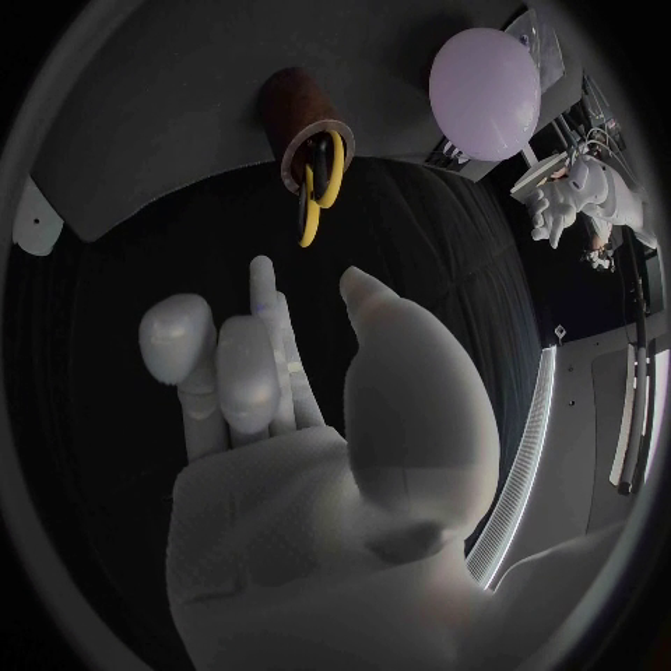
**Pixel 427,183 or pixel 427,148: which one is farther away from the camera?**
Pixel 427,183

**Identify the one closer to the camera: pixel 221,164 or pixel 348,221.**
Pixel 221,164

**Not the pixel distance, the real one: how far is pixel 221,164 from pixel 495,294? Use cm.**
161.9 cm

**what is distance of pixel 449,309 to the camera
Use cm.**
83.1 cm

